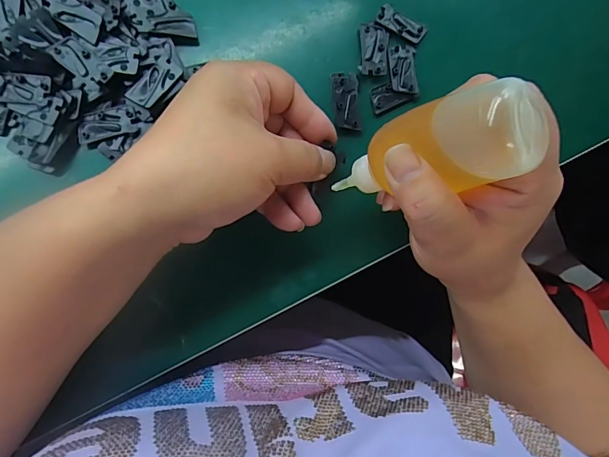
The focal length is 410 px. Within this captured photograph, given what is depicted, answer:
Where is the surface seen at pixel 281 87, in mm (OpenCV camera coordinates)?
(-12, -75, 220)

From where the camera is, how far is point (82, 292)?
0.188 meters

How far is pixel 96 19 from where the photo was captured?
0.237 m

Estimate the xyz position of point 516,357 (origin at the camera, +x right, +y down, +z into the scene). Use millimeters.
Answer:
(130, 79, 252)

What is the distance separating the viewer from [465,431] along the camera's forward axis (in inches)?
7.57

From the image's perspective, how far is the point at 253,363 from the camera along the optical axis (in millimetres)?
258

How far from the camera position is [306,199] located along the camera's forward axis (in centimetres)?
23.4

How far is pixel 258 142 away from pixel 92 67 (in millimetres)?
124

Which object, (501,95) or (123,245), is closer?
(501,95)

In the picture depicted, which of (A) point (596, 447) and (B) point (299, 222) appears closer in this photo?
(B) point (299, 222)

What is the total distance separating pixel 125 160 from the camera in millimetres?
184

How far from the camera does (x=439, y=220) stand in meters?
0.183

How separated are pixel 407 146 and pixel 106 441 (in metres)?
0.182

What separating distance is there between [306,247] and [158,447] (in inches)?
5.30

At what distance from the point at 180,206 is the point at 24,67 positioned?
0.143 m

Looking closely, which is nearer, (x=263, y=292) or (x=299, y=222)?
(x=299, y=222)

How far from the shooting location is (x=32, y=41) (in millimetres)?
231

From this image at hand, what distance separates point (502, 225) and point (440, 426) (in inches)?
3.87

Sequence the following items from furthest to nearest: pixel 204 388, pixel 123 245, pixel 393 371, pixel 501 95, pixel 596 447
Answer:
pixel 393 371 > pixel 596 447 > pixel 204 388 > pixel 123 245 > pixel 501 95

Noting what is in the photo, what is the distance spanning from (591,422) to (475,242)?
0.173 meters

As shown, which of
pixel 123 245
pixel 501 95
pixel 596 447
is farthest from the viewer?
pixel 596 447

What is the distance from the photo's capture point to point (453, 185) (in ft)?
0.615

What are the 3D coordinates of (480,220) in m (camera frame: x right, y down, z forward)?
(0.084, -0.004, 0.196)
